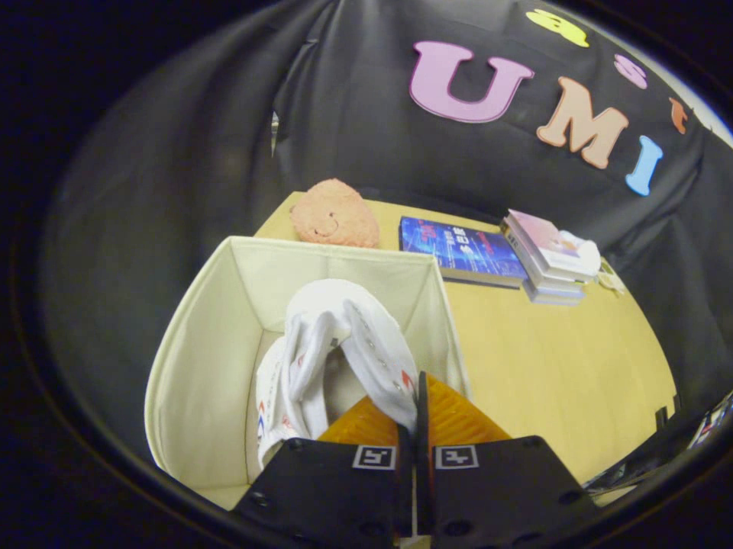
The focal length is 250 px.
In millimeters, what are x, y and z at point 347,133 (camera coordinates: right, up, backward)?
(-79, 464, -616)

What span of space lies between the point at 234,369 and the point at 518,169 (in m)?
0.878

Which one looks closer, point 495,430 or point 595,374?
point 495,430

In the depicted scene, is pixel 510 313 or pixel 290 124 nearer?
pixel 510 313

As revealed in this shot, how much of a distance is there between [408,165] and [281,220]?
16.47 inches

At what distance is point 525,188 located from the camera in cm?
65.7

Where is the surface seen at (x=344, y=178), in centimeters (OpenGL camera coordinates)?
(-7.9, 34.1, -72.8)

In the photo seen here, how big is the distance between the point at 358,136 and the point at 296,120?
199 mm

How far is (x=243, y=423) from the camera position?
211 millimetres

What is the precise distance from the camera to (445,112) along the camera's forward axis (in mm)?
539

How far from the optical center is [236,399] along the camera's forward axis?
21.2cm

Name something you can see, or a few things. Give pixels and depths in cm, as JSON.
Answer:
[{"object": "stitched smile", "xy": [334, 230], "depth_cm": 40.6}, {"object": "black cloth booth wall", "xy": [350, 122], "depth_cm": 59.0}, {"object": "flat dark blue book", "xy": [461, 250], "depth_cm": 47.5}, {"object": "light wooden tabletop", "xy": [557, 366], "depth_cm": 31.0}]

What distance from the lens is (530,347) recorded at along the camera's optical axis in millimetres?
345

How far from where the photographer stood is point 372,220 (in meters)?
0.440

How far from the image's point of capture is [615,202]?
558 mm

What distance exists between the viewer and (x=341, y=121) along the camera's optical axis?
58.8cm

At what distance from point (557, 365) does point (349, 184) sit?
76.7 centimetres

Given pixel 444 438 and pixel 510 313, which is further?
pixel 510 313
